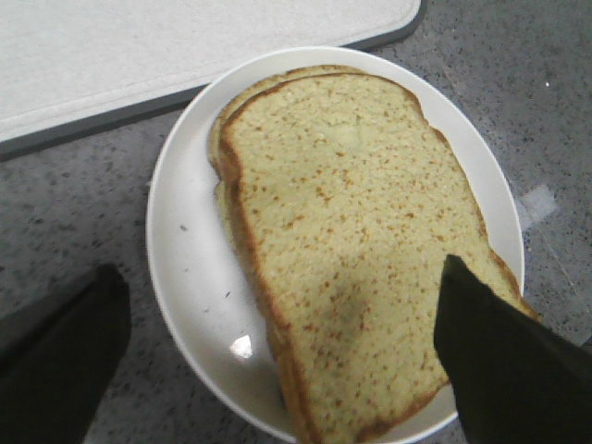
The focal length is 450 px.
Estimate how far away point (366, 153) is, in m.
0.195
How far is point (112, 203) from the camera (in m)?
0.194
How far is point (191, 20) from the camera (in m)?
0.226
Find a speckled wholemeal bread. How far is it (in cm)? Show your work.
Location: (351, 240)
Edges: (268, 80), (429, 401)
Apparent span = sqrt((429 - 268)**2 + (401 - 80)**2) = 359 px
Real span ~ 14.6 cm
Distance = focal length * real span / apparent span = 450 * 14.6 / 359 = 18.3 cm
